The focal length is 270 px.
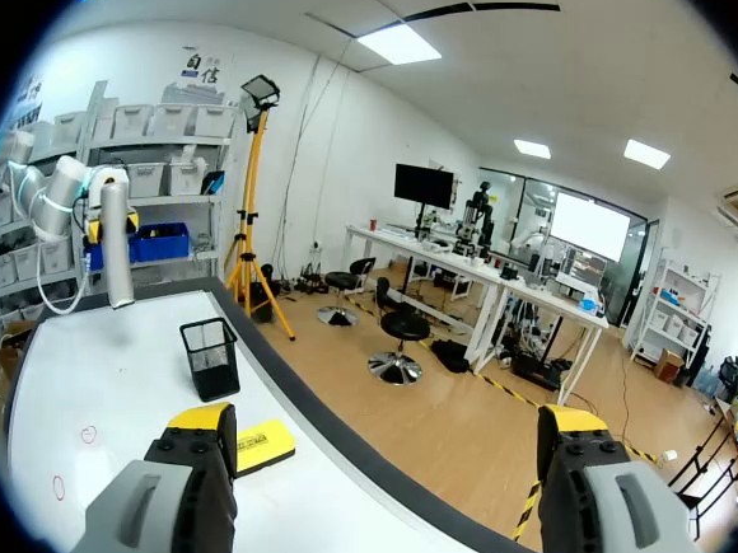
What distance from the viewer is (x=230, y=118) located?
1458 millimetres

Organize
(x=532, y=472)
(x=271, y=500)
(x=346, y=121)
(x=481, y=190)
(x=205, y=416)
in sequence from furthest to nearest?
(x=481, y=190), (x=346, y=121), (x=532, y=472), (x=271, y=500), (x=205, y=416)

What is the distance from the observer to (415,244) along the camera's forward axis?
7.332ft

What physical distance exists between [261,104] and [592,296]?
8.361 feet

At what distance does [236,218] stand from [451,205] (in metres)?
1.988

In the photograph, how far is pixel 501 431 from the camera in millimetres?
1243

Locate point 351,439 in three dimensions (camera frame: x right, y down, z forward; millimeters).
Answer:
(-28, 227, 327)

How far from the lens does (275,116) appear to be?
2.228 m

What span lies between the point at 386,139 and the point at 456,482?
12.210ft

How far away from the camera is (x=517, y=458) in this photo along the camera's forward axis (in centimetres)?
103.5

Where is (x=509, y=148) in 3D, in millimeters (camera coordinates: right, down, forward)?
(2562, -2457, 4102)

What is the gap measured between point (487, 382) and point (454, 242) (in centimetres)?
180.1

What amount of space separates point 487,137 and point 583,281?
3579 mm

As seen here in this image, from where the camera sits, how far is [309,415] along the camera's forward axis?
35.8 cm

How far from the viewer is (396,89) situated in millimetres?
3036

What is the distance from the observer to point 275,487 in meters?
0.224

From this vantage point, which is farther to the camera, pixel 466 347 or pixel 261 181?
pixel 261 181

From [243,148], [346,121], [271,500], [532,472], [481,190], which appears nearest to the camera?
[271,500]

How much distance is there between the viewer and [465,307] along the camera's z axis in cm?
318.2

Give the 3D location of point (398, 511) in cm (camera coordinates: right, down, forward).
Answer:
(2.9, 26.7, 21.7)

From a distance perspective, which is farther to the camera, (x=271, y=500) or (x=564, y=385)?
(x=564, y=385)

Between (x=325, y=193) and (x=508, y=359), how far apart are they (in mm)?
2561

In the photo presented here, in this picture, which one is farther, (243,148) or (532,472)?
(243,148)
